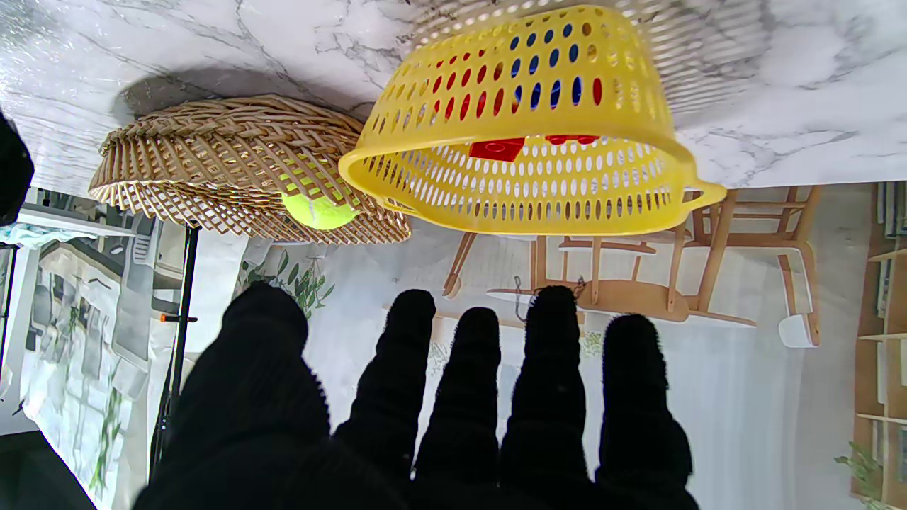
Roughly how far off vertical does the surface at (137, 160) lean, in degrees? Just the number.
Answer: 11
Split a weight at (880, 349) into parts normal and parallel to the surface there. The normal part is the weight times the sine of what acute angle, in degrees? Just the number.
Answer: 3
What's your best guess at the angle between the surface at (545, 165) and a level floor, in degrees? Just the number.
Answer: 64
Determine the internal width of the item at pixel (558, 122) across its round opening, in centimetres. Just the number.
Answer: 17
